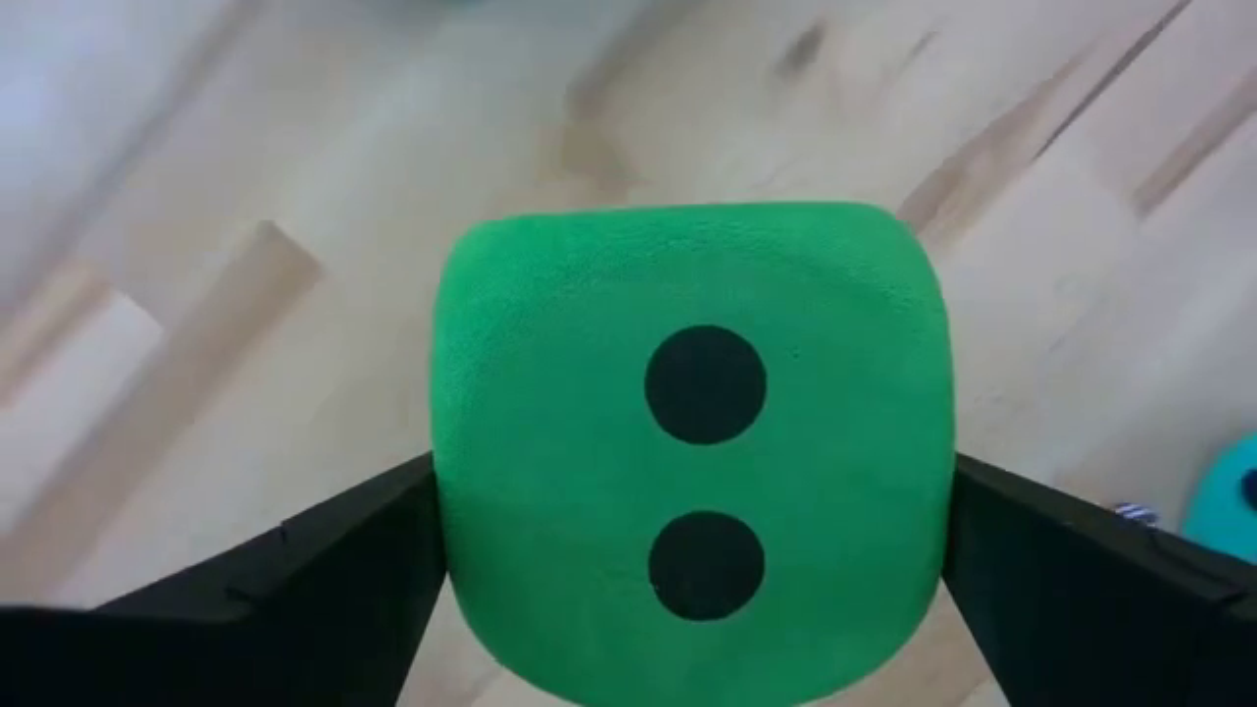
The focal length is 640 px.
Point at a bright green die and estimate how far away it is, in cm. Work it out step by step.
Pixel: (692, 442)
Endpoints: (435, 454), (953, 454)
Span in the image = 953 - 435 = 518 px
True span ≈ 7.4 cm
Distance = focal length * true span / span in the image = 640 * 7.4 / 518 = 9.1 cm
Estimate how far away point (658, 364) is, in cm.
8.8
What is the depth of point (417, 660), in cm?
23.7
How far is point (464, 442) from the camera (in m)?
0.091
